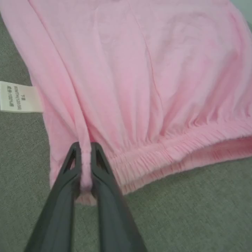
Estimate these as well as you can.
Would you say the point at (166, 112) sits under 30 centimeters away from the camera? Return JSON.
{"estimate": true}

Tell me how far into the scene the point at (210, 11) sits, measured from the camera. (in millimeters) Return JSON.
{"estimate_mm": 206}

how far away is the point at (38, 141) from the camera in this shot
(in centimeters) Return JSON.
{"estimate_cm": 16.0}

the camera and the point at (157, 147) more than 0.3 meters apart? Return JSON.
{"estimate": false}

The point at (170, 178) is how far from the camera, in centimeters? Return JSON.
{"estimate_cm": 17.0}

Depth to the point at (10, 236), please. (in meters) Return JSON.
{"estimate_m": 0.134}

